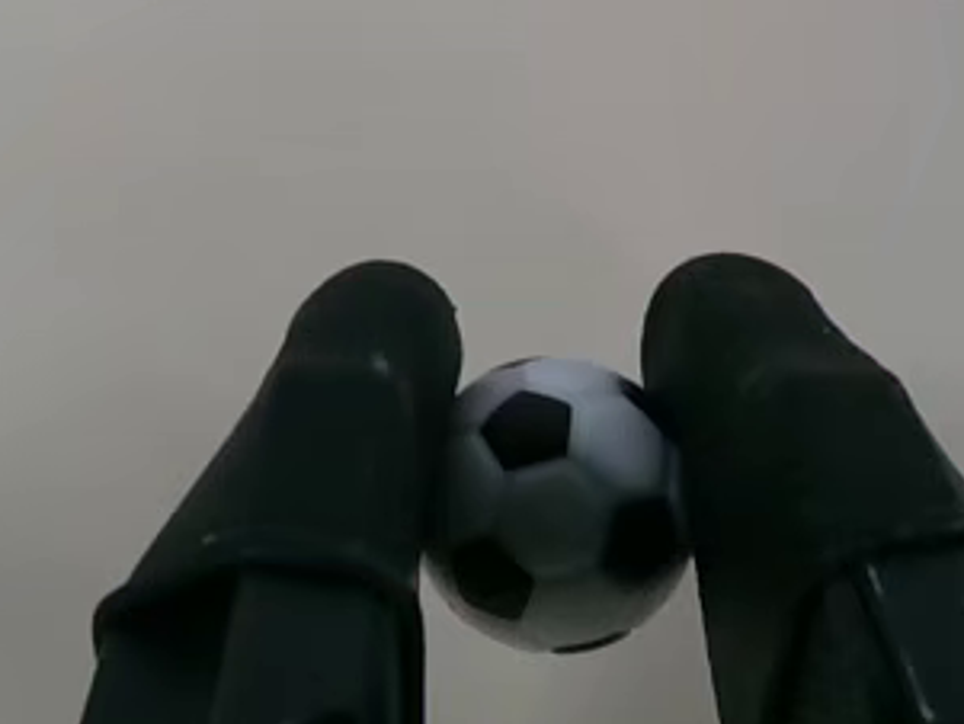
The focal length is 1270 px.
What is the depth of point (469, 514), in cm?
8.3
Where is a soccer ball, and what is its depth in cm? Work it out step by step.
Pixel: (558, 498)
Edges: (558, 360), (558, 651)
Apparent size = 651 − 360 = 291 px
Real size ≈ 2.0 cm
Distance from the camera = focal length × real size / apparent size = 1270 × 2.0 / 291 = 8.7 cm
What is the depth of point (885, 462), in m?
0.067
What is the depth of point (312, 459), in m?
0.068
